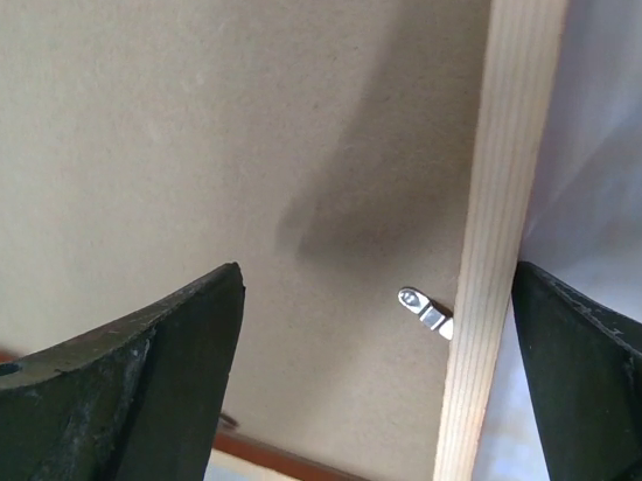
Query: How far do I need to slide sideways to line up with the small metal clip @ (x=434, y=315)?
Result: right 0.02 m
